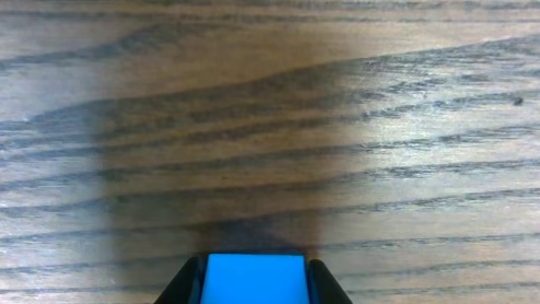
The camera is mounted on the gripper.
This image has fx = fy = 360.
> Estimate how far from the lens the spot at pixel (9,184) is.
8.6 centimeters.
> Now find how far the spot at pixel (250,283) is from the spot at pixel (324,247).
2.2 centimeters.
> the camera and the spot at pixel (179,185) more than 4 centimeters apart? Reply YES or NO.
YES.
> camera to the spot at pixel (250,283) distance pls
8.2 centimeters.
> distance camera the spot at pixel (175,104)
7.8 centimeters.
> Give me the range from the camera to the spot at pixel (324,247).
9.4 centimeters.
